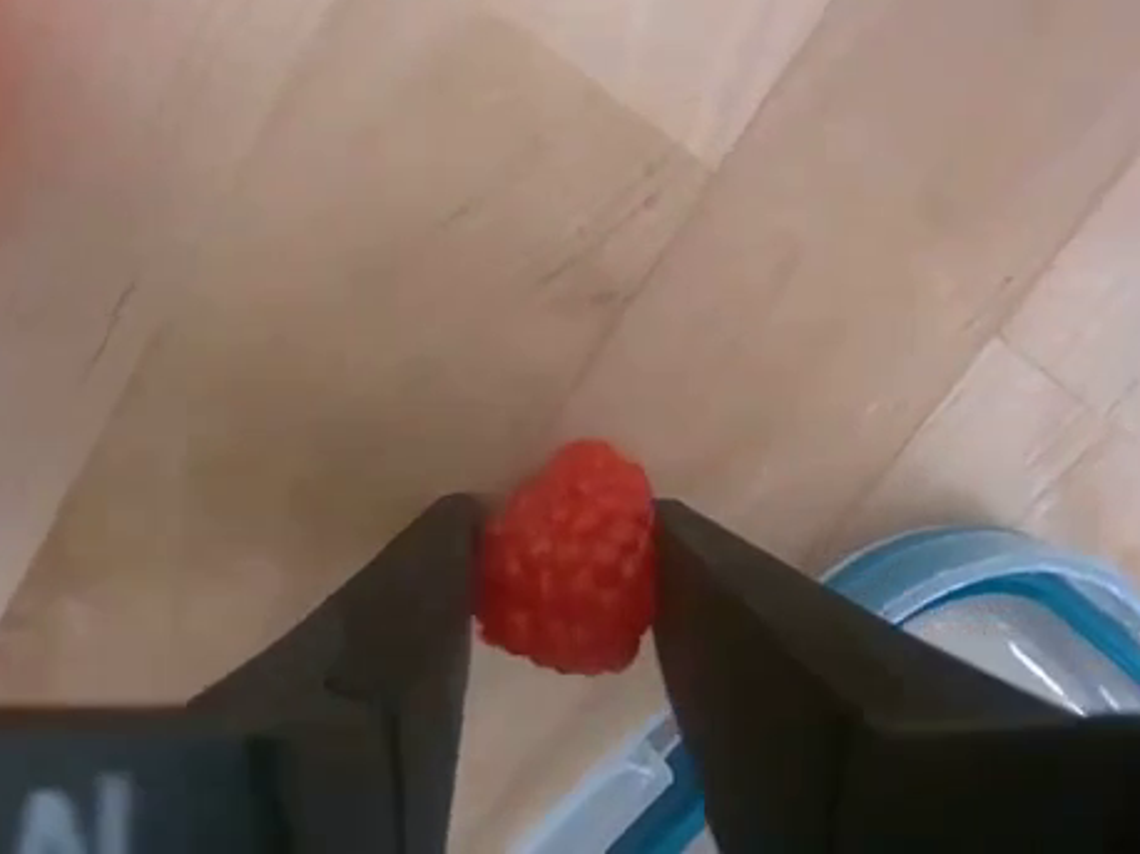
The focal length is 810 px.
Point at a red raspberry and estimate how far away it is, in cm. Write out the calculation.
Position in the image: (568, 544)
Opposite edges: (565, 446), (565, 670)
Span in the image = 670 - 446 = 224 px
Real span ≈ 2.8 cm
Distance = focal length * real span / span in the image = 810 * 2.8 / 224 = 10.1 cm
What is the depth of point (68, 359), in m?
0.092
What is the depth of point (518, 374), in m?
0.100
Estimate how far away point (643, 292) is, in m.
0.098
